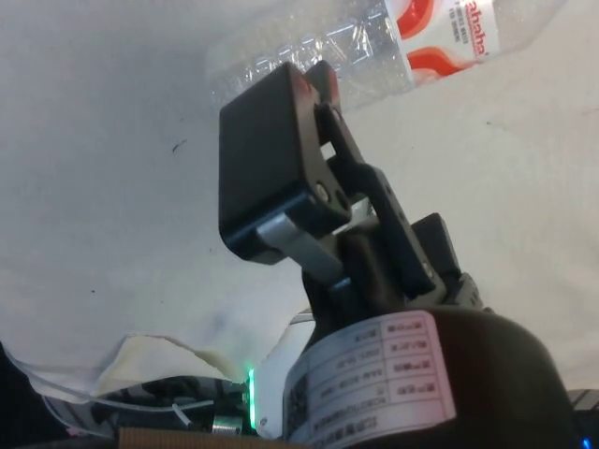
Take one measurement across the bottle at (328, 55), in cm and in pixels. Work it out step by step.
Physical span ≈ 17.4 cm
Edges: (207, 55), (499, 55)
Span in the image = 499 - 207 = 292 px
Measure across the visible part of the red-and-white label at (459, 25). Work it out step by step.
Physical span ≈ 4.7 cm
Edges: (400, 43), (494, 15)
Span in the image = √((494 - 400)² + (43 - 15)²) = 98 px
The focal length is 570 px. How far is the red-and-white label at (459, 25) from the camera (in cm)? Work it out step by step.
Distance from the camera = focal length · physical span / span in the image = 570 · 4.7 / 98 = 27.3 cm
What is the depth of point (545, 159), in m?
0.447
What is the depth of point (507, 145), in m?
0.433
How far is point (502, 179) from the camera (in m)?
0.462
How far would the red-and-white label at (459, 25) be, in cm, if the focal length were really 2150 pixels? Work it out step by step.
Distance from the camera = focal length · physical span / span in the image = 2150 · 4.7 / 98 = 103.1 cm
